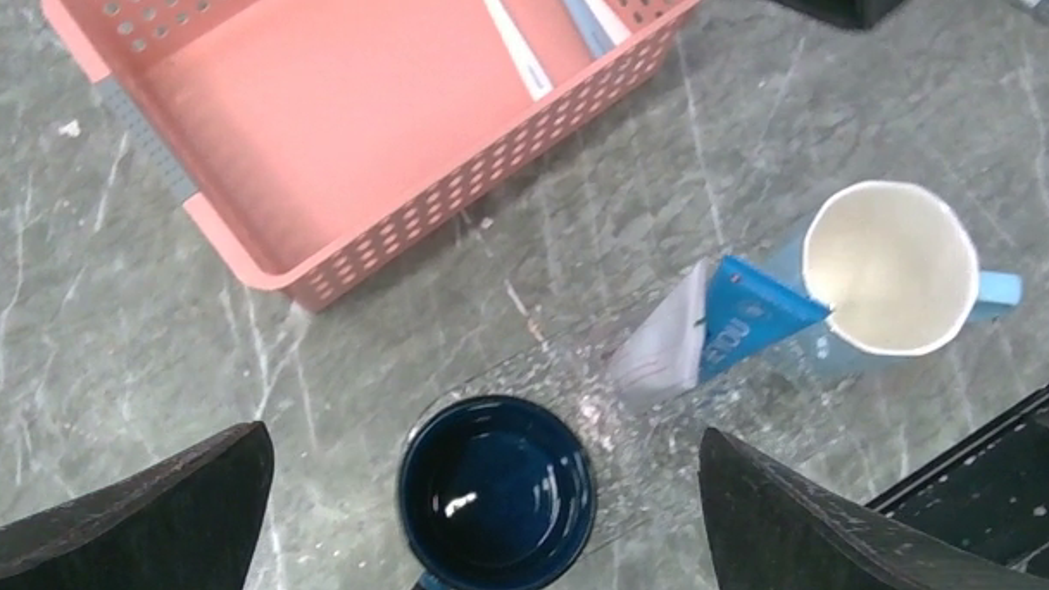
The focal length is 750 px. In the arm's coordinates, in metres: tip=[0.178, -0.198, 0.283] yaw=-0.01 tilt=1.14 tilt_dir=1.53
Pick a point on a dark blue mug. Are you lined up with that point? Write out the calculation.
Dark blue mug: pixel (497, 499)
Going straight down, the gripper lands at: (464, 509)
Offset right in the picture ≈ 0.018 m
Offset up in the picture ≈ 0.005 m
Picture right, in the arm's axes = (cos(yaw), sin(yaw)) = (cos(-0.01), sin(-0.01)) = (1.000, -0.010)
Picture up, in the arm's axes = (-sin(yaw), cos(yaw)) = (0.010, 1.000)
Move = offset right × picture right + offset up × picture up = 0.018 × (1.000, -0.010) + 0.005 × (0.010, 1.000) = (0.018, 0.005) m
Target = tip + move = (0.178, -0.198) + (0.018, 0.005) = (0.196, -0.193) m
Distance to move = √(0.018² + 0.005²) = 0.019 m
Lined up (within 0.02 m)? 0.019 < 0.02, so yes
